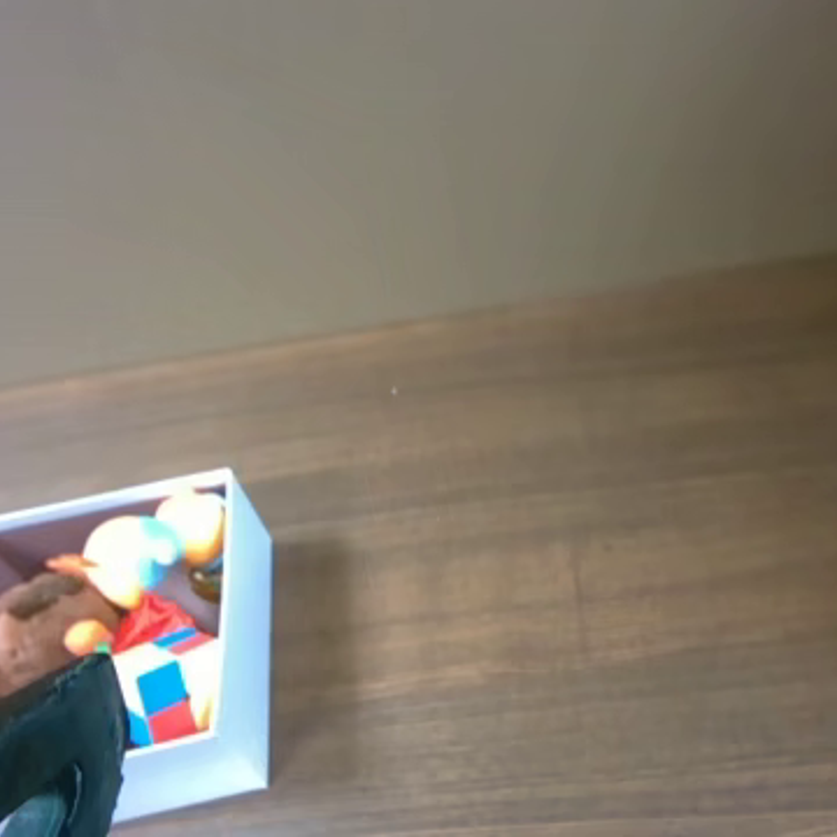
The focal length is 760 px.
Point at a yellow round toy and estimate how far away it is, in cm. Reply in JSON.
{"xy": [194, 512], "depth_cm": 51.0}
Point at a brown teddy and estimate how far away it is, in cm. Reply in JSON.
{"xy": [8, 647], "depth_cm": 44.4}
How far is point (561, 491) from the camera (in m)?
0.60
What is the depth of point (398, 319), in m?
0.77
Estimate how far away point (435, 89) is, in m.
0.60
